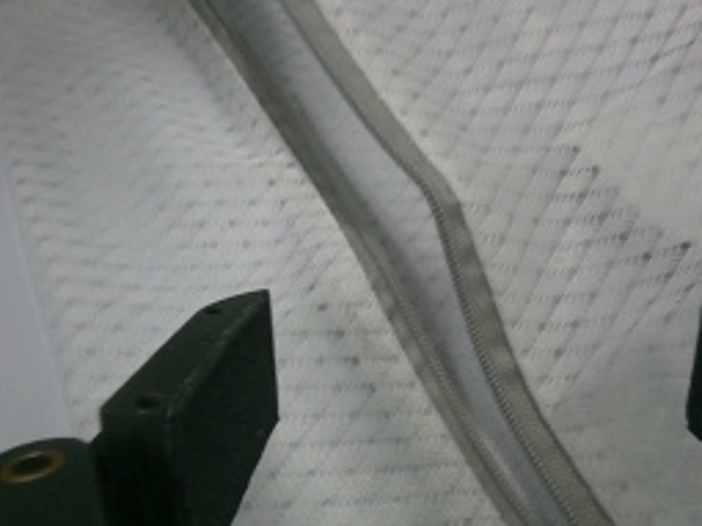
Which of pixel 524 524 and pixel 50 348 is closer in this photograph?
pixel 524 524

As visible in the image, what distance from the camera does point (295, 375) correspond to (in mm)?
131

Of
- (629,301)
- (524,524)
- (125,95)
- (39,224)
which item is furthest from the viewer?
(125,95)

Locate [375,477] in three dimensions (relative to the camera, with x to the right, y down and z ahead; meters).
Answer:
(0.005, 0.043, 0.117)

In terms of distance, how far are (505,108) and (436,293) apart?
59 mm

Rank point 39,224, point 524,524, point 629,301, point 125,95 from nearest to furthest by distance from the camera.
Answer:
point 524,524 → point 629,301 → point 39,224 → point 125,95

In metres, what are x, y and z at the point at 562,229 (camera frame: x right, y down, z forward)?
(0.053, -0.008, 0.143)

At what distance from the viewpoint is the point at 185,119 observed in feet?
0.552

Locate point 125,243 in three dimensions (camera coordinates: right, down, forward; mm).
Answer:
(-53, -4, 151)

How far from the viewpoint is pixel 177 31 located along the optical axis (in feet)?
0.605

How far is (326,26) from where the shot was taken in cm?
18.1

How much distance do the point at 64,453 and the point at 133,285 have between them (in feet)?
0.269

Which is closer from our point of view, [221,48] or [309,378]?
[309,378]

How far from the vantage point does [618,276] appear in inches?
5.34

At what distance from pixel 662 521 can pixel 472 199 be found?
0.086 metres

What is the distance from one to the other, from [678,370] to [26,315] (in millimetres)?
146

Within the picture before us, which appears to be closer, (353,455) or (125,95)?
(353,455)

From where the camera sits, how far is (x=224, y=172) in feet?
0.523

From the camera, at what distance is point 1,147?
6.55 inches

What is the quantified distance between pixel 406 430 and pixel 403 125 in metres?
0.084

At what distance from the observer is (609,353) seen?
0.424ft

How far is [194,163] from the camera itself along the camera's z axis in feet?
0.530
